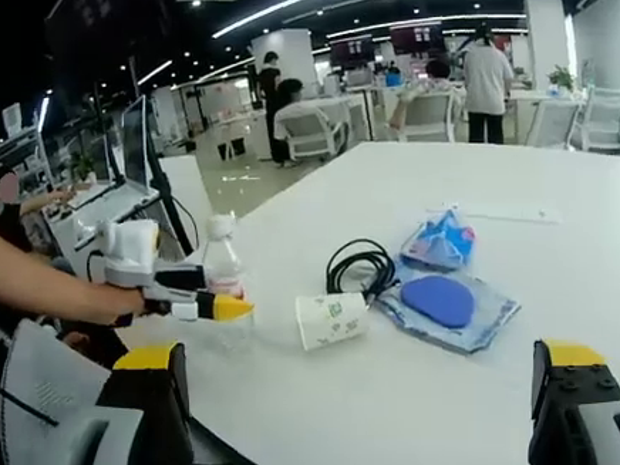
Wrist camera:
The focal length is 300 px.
Find the difference in distance from the camera, the surface at [225, 192] versus the surface at [478, 337]. Tell me briefly.
Answer: 11 ft more distance.
What is the depth value of the surface at [269, 78]? Tell me briefly.
Answer: The surface at [269, 78] sits about 11 ft away.
Not the pixel distance, the real one: how far is the surface at [478, 337] from the surface at [341, 68]? Tell me briefly.
Answer: 13 ft
Please report the distance between the lens and the surface at [341, 68]. Tell me briefly.
Answer: Depth: 11 ft.
